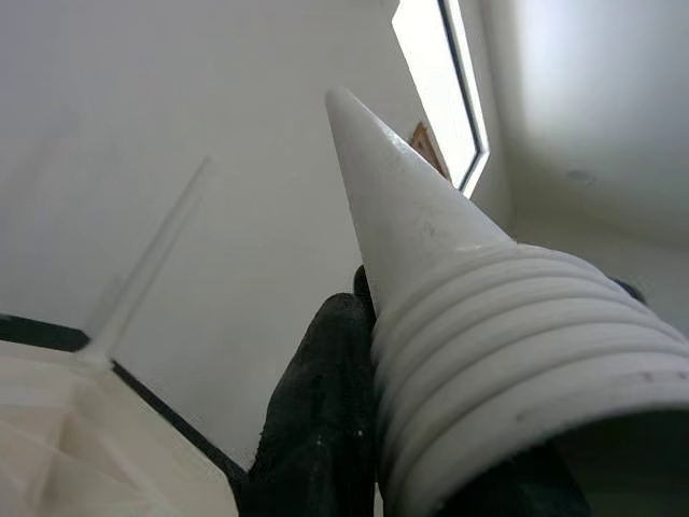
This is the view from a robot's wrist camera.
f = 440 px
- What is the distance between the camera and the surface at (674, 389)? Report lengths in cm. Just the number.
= 6.7
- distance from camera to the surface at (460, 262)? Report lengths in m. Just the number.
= 0.068
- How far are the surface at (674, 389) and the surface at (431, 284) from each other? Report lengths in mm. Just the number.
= 41
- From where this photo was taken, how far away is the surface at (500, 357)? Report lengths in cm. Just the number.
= 7.5
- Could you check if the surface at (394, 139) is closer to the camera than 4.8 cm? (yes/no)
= No.
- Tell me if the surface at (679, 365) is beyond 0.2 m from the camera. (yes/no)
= No.
